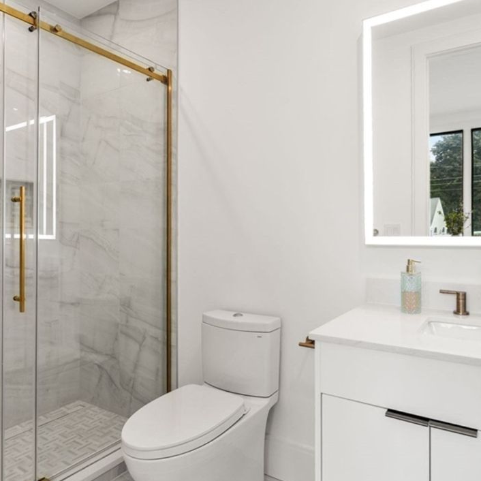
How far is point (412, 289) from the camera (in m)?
1.39
